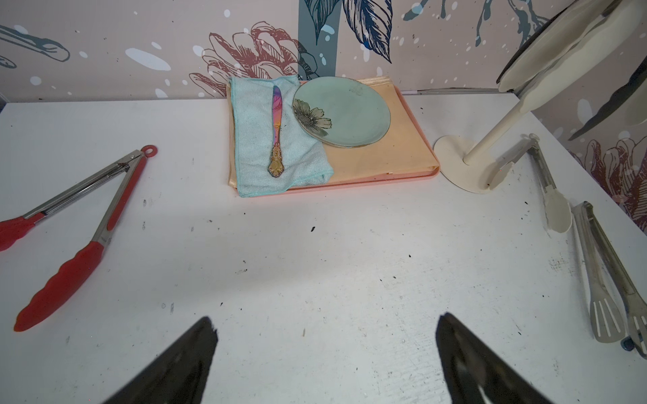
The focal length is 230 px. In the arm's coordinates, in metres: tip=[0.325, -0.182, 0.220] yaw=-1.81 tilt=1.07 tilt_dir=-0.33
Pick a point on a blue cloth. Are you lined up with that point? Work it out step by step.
Blue cloth: pixel (308, 170)
Going straight down, the gripper lands at: (293, 348)
Offset right in the image ≈ 0.006 m
Offset up in the image ≈ 0.218 m
Image right, in the arm's axes = (cos(yaw), sin(yaw)) = (cos(-1.81), sin(-1.81)) = (-0.237, -0.972)
Image up, in the arm's axes = (-sin(yaw), cos(yaw)) = (0.972, -0.237)
Move = offset right · image right + offset up · image up = 0.006 · (-0.237, -0.972) + 0.218 · (0.972, -0.237) = (0.210, -0.057) m
Goal = tip + move = (0.325, -0.182) + (0.210, -0.057) = (0.535, -0.239) m
Distance to move = √(0.210² + (-0.057)²) = 0.218 m
Lined up (within 0.02 m)? 0.218 ≥ 0.02, so no
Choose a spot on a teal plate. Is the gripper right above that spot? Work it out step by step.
Teal plate: pixel (342, 112)
Going straight down, the gripper lands at: (293, 348)
Offset right in the image ≈ 0.072 m
Offset up in the image ≈ 0.387 m
Image right, in the arm's axes = (cos(yaw), sin(yaw)) = (cos(-1.81), sin(-1.81)) = (-0.237, -0.972)
Image up, in the arm's axes = (-sin(yaw), cos(yaw)) = (0.972, -0.237)
Move = offset right · image right + offset up · image up = 0.072 · (-0.237, -0.972) + 0.387 · (0.972, -0.237) = (0.359, -0.162) m
Goal = tip + move = (0.325, -0.182) + (0.359, -0.162) = (0.684, -0.344) m
Distance to move = √(0.359² + (-0.162)²) = 0.394 m
Lined up (within 0.02 m)? 0.394 ≥ 0.02, so no
